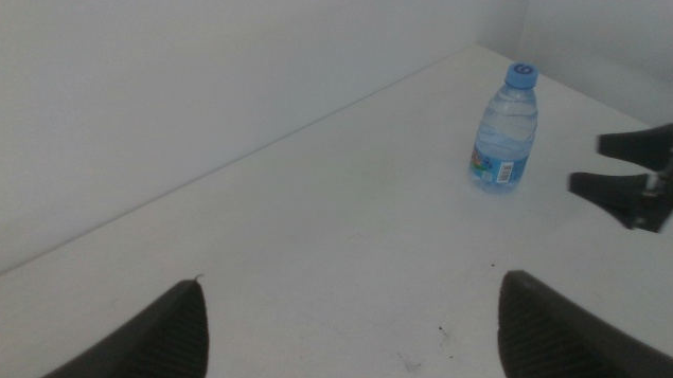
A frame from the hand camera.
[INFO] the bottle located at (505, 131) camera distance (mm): 537
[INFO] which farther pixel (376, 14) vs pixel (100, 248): pixel (376, 14)
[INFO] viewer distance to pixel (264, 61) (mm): 614
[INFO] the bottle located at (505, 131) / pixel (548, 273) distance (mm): 163
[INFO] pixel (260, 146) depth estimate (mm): 695
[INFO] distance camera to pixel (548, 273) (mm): 523
